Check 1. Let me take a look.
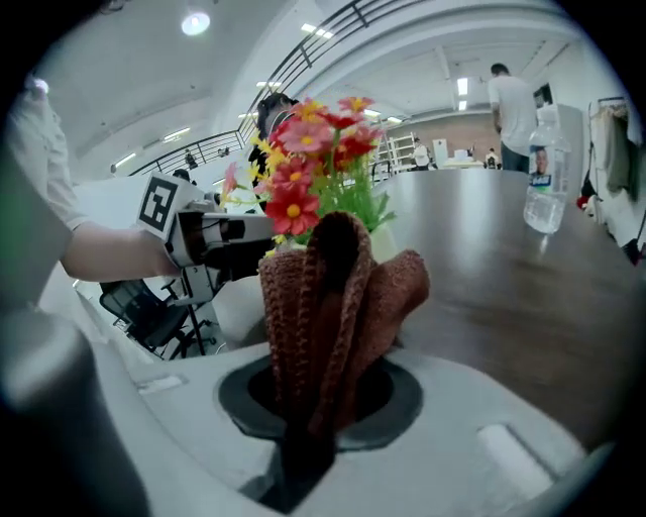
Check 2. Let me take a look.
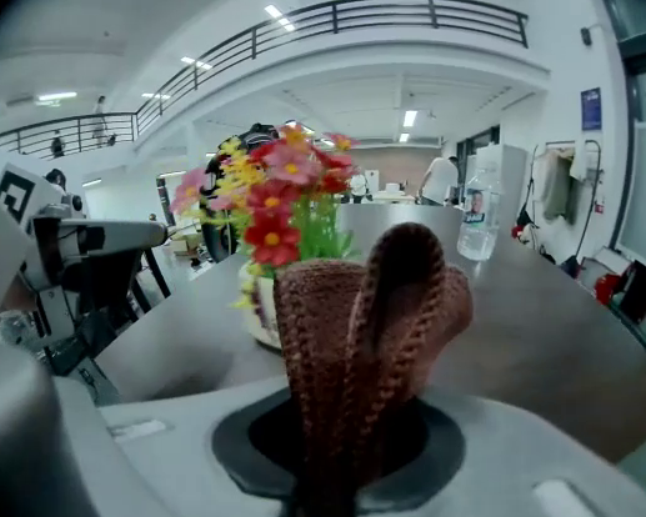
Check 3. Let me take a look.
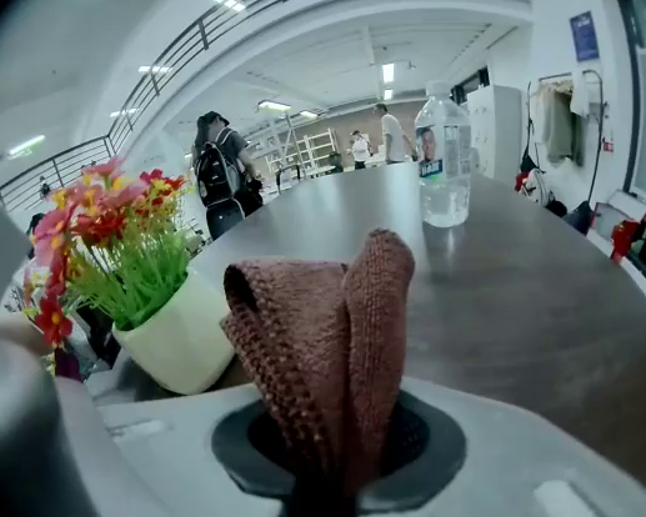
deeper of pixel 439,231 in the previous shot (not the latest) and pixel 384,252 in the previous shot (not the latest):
Pixel 439,231 in the previous shot (not the latest).
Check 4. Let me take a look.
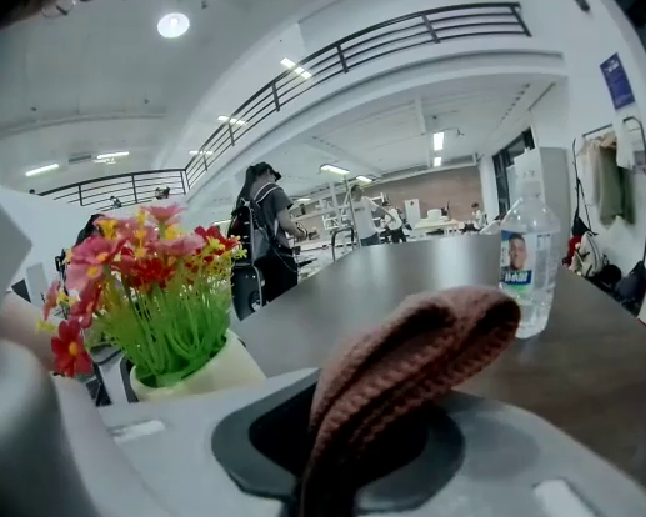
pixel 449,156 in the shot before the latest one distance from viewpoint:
19.8 cm.
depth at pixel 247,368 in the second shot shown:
15.9 cm.
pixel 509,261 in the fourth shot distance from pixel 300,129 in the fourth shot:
314.0 cm.
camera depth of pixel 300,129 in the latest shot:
257.7 cm.
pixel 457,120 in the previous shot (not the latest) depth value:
17.6 cm.
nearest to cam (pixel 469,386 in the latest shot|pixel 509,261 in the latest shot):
Pixel 469,386 in the latest shot.
